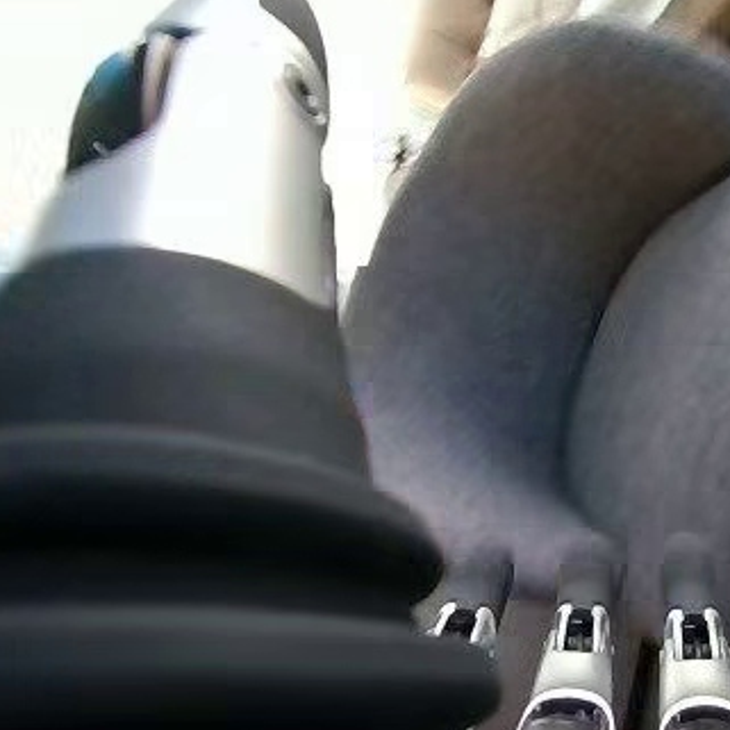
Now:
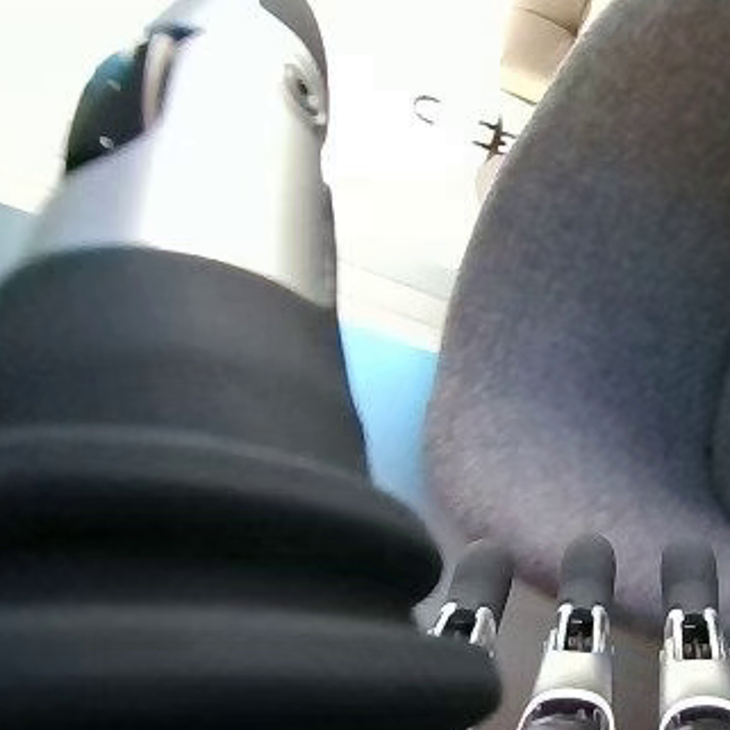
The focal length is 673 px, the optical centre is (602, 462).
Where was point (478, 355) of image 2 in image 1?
[368, 369]
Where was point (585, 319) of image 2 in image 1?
[452, 336]
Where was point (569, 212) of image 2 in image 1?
[437, 247]
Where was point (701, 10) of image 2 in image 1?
[532, 97]
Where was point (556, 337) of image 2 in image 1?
[427, 351]
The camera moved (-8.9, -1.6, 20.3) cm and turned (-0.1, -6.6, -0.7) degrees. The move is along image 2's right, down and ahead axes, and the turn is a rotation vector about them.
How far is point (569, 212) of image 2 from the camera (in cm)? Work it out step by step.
Same point in image 1: (437, 247)
Lens distortion: small
Without the rotation = (437, 247) rotated by (0.1, 6.6, 0.7) degrees = (520, 249)
Shift in x = 520 - 569 = -49 px
Pixels from centre = 520 - 602 = -82 px
Depth = (focal length × move right - pixels from centre × move ahead) / shift = (673 × (-8.9) - (-82) × 20.3) / (-49) = (-5989.7 - (-1664.6)) / (-49) = -4325.1 / (-49) = 88.3 cm
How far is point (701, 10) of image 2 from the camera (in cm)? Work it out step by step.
Same point in image 1: (532, 97)
Lens distortion: small
Without the rotation = (532, 97) rotated by (0.1, 6.6, 0.7) degrees = (614, 97)
Shift in x = 614 - 701 = -87 px
Pixels from centre = 614 - 602 = 12 px
Depth = (focal length × move right - pixels from centre × move ahead) / shift = (673 × (-8.9) - 12 × 20.3) / (-87) = (-5989.7 - 243.6) / (-87) = -6233.3 / (-87) = 71.6 cm
